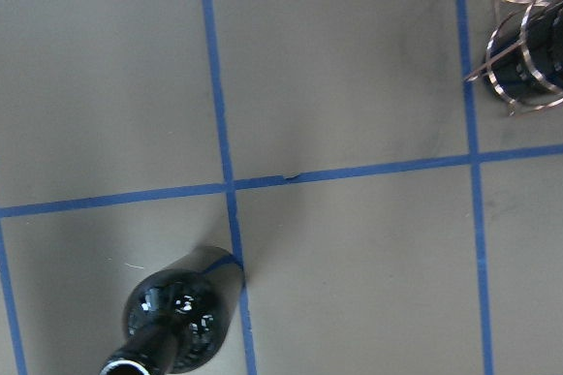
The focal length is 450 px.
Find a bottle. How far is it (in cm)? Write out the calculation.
Position in the image: (178, 310)
Endpoints: (137, 284), (195, 367)
Apparent span = √((195 − 137)² + (367 − 284)²) = 101 px
Real span ≈ 6.9 cm
Distance = focal length × real span ÷ apparent span = 450 × 6.9 ÷ 101 = 30.7 cm
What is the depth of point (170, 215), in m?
0.45
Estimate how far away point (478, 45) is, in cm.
43.4
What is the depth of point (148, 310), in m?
0.29
